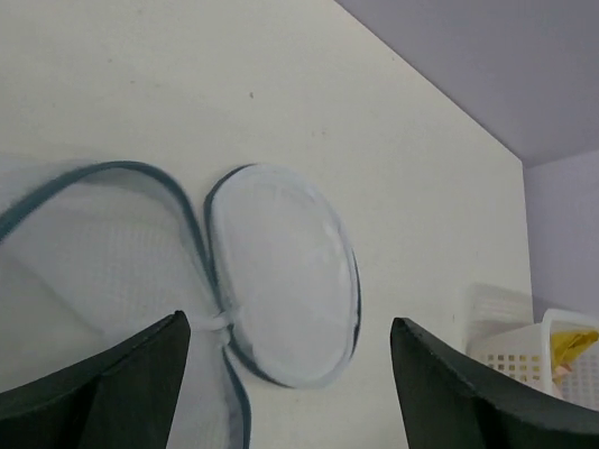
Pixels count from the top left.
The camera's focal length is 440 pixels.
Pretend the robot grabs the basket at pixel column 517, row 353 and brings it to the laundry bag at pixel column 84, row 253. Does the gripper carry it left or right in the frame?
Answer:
Left
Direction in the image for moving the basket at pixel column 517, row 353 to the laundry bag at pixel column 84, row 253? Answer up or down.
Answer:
Up
